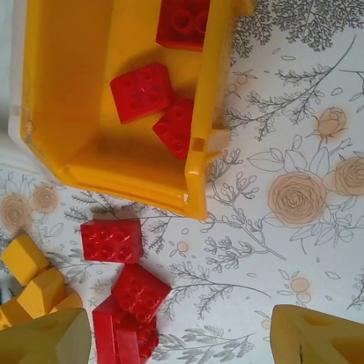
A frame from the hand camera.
> I'm aiming for the orange-yellow bin near x=50, y=85: left or right from here?
Left for the orange-yellow bin near x=50, y=85.
> what is distance of the orange-yellow bin near x=50, y=85 to the camera
Roughly 0.226 m.
